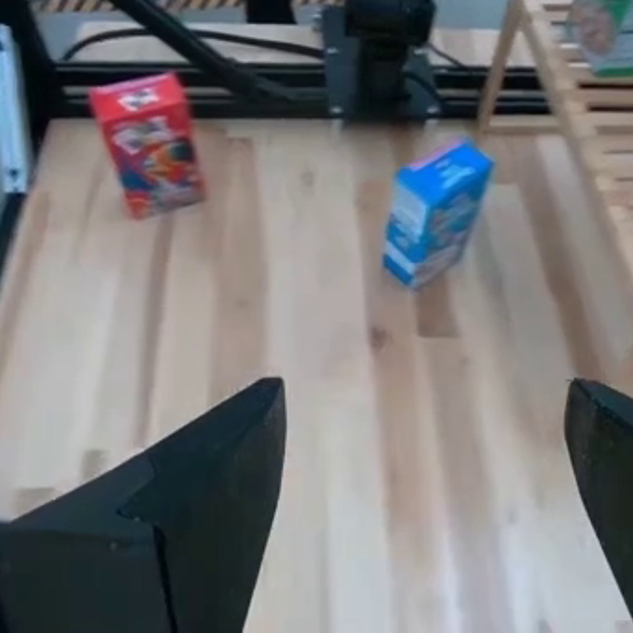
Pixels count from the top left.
To center the green box @ (622,6) on the gripper's axis, what sideways and vertical motion is required? Use mm. No need to be exact. Answer in a sentence.
In its own frame, the gripper should go toward the green box @ (622,6) by 176 mm right and 109 mm up.
How far ahead along the tool axis is the green box @ (622,6) from the TCP? Use mm. No need to be exact. Answer in a sentence.
Projected onto the approach axis, the distance from the fingertips to the green box @ (622,6) comes to 395 mm.
